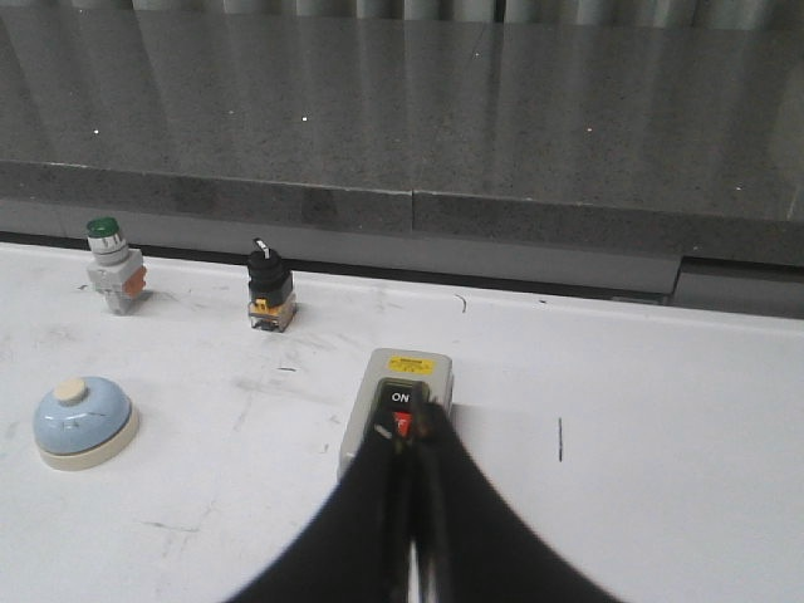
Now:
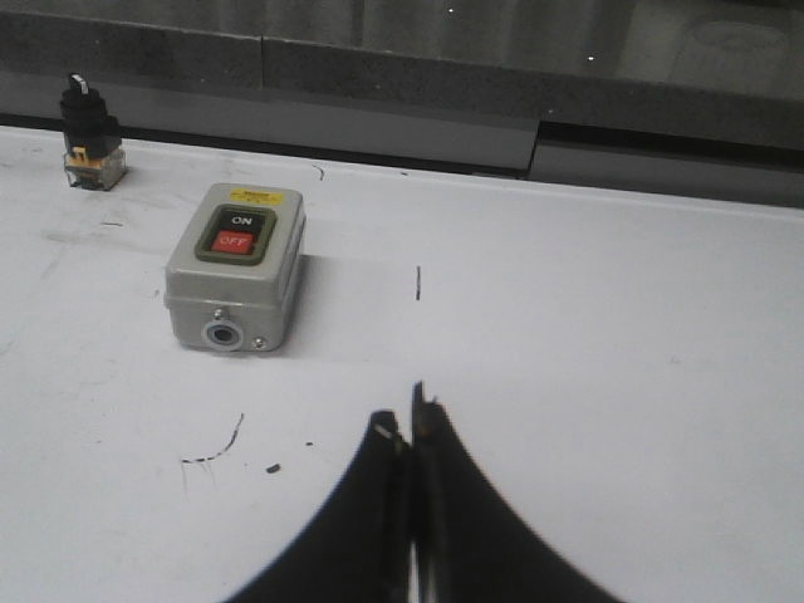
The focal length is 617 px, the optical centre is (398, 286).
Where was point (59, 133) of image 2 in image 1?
[242, 270]
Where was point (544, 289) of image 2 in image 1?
[691, 449]
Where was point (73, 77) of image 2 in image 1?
[257, 242]
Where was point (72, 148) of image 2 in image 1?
[255, 300]
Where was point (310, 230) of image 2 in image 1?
[456, 373]
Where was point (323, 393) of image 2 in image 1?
hidden
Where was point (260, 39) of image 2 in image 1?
[411, 193]
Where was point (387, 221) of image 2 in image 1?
[528, 361]
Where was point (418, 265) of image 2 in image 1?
[560, 416]
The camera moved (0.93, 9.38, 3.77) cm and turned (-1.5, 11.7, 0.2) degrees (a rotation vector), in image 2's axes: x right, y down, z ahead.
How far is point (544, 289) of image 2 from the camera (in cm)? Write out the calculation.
Match in image 1: (691, 449)
Lens distortion: small
Corrected for the turn = (691, 449) rotated by (1.5, -11.7, -0.2) degrees = (548, 420)
Disparity in y = 420 − 289 = 131 px
Pixels from centre = 420 − 286 = 134 px
Depth = (focal length × move down − pixels from centre × move ahead) ÷ disparity = (617 × 9.38 − 134 × 3.77) ÷ 131 = (5787.46 − 505.18) ÷ 131 = 5282.28 ÷ 131 = 40.3 cm
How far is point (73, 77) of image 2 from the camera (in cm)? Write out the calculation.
Match in image 1: (257, 242)
Lens distortion: small
Corrected for the turn = (257, 242) rotated by (1.5, -11.7, -0.2) degrees = (115, 223)
Disparity in y = 223 − 77 = 146 px
Pixels from centre = 223 − 286 = -63 px
Depth = (focal length × move down − pixels from centre × move ahead) ÷ disparity = (617 × 9.38 − (-63) × 3.77) ÷ 146 = (5787.46 − (-237.51)) ÷ 146 = 6024.97 ÷ 146 = 41.3 cm
